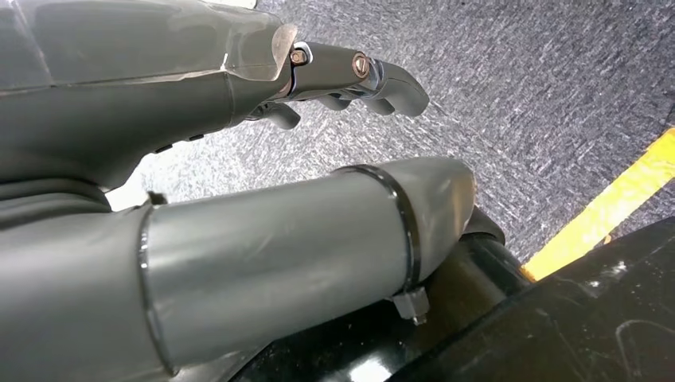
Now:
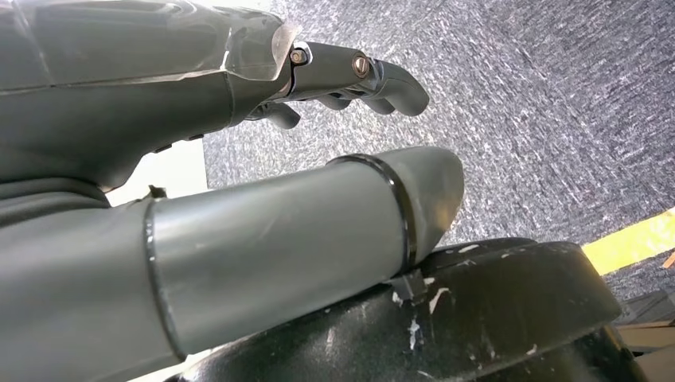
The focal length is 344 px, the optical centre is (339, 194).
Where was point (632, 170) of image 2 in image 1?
[549, 180]
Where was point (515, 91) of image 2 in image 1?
[437, 136]
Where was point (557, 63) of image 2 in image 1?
[464, 107]
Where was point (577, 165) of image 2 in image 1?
[506, 186]
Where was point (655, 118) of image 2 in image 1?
[550, 134]
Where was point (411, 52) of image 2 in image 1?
[342, 123]
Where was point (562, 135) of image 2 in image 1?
[486, 164]
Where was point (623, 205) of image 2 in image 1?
[553, 211]
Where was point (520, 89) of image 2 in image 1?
[441, 134]
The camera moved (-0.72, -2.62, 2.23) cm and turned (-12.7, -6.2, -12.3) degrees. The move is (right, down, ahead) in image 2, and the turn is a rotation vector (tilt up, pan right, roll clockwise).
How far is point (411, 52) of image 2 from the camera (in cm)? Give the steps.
In image 1: (342, 123)
Lens distortion: small
With the camera's turn undone = (342, 123) rotated by (12.7, 6.2, 12.3) degrees = (406, 44)
Parallax in y = 44 − 52 = -8 px, too small to triangulate
Estimated depth ≈ 75.3 cm
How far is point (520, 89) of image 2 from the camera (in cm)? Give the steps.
In image 1: (441, 134)
Lens distortion: small
With the camera's turn undone = (441, 134) rotated by (12.7, 6.2, 12.3) degrees = (511, 78)
Parallax in y = 78 − 89 = -11 px
Pixels from centre = 78 − 194 = -116 px
Depth = (focal length × move down − pixels from centre × move ahead) ÷ parallax = (344 × (-2.62) − (-116) × 2.23) ÷ (-11) = (-901.28 − (-258.68)) ÷ (-11) = -642.6 ÷ (-11) = 58.4 cm
